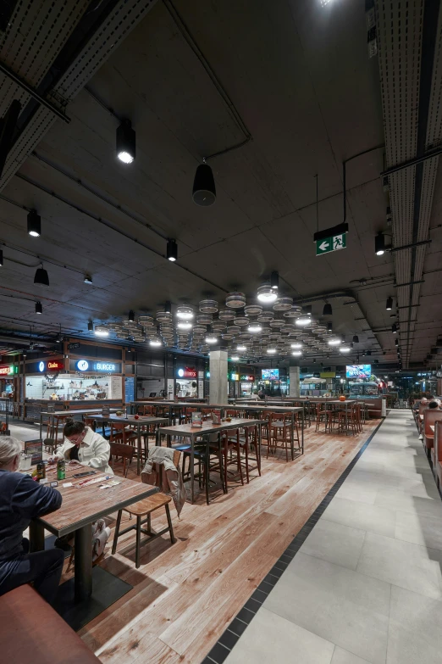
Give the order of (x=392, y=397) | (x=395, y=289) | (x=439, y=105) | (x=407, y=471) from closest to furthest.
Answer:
(x=439, y=105)
(x=407, y=471)
(x=395, y=289)
(x=392, y=397)

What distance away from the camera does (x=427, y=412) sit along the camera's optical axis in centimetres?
628

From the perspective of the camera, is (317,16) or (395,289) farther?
(395,289)

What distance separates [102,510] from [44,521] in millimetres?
310

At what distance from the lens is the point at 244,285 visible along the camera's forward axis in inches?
244

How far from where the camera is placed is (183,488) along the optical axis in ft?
10.3

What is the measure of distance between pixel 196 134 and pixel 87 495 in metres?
3.02

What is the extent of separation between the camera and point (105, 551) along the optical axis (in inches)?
111

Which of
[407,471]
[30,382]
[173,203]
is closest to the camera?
[173,203]

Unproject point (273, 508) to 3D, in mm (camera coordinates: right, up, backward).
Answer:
(707, -2354, -3793)

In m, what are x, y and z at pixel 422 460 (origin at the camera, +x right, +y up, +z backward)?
(4.48, -2.83, -6.29)

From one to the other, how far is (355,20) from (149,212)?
2586 millimetres

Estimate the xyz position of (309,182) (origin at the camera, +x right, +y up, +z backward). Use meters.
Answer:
(0.97, 1.63, -3.10)

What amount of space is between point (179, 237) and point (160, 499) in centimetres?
338

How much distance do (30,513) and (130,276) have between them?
186 inches

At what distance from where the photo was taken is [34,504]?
1.58 meters

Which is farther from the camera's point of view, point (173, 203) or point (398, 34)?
point (173, 203)

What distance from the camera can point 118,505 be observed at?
6.12 feet

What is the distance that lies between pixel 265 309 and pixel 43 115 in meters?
6.08

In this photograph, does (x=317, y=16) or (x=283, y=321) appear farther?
(x=283, y=321)

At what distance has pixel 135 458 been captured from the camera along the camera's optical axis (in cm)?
677

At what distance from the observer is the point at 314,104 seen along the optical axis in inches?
88.0

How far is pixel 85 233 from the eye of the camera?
13.6 feet
